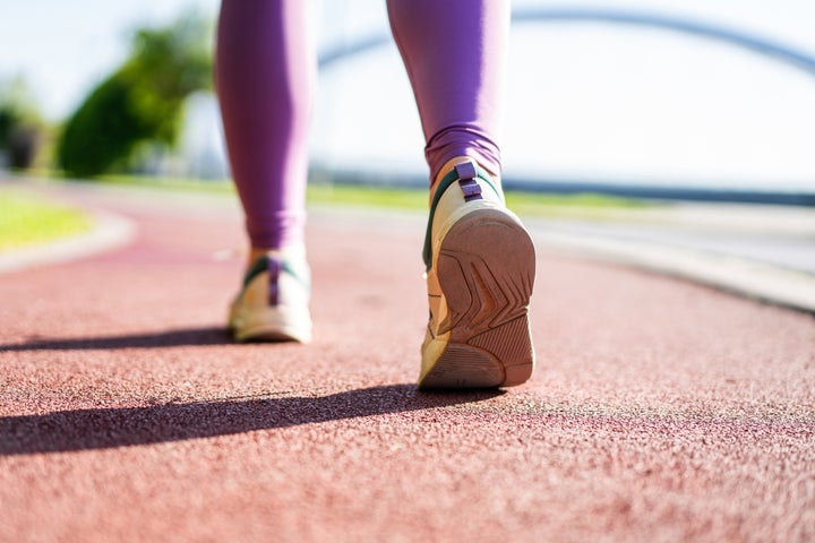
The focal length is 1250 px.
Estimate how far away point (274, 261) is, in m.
1.454
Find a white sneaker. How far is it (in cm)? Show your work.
Pixel: (475, 286)
Edge pixels: (471, 162), (480, 386)
Size in pixels = √((480 − 471)² + (386 − 162)²) = 224 px
Physical size ≈ 20.0 cm
Depth = focal length × physical size ÷ size in pixels = 1250 × 20.0 ÷ 224 = 111.6 cm
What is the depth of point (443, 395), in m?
1.172
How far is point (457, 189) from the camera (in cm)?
112.3
